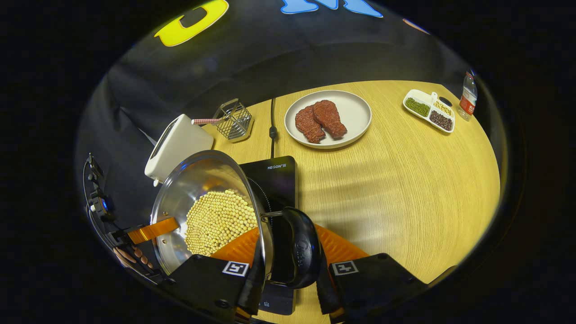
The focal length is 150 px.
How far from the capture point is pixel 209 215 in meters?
0.20

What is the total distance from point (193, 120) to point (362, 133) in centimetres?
38.8

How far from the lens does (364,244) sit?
17.4 cm

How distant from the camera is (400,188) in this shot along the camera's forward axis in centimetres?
19.3

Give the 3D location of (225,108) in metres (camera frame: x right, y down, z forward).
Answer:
(-0.207, -0.210, 0.401)

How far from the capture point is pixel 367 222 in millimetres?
192

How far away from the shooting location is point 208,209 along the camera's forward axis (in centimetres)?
20.8

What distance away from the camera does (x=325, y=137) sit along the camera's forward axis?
0.30 metres

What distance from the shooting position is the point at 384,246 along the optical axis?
0.16 meters

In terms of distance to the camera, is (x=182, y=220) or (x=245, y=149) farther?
(x=245, y=149)

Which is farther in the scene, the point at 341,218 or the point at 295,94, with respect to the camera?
the point at 295,94

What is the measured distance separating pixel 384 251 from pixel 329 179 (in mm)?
179

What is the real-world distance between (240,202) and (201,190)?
98 mm

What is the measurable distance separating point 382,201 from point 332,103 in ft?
0.94

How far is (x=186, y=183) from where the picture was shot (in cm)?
21.6

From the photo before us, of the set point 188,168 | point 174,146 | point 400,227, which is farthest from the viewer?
point 174,146

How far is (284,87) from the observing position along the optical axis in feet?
1.45

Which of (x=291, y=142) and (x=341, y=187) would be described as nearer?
(x=341, y=187)

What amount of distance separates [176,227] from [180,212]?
3.8 centimetres

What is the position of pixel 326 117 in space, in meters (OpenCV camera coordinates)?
(0.083, -0.124, 0.303)

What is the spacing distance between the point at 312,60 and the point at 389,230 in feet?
1.75

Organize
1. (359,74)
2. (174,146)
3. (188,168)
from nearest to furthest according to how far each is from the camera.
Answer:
(188,168)
(174,146)
(359,74)

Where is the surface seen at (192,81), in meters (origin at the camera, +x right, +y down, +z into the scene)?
(-0.371, -0.366, 0.371)
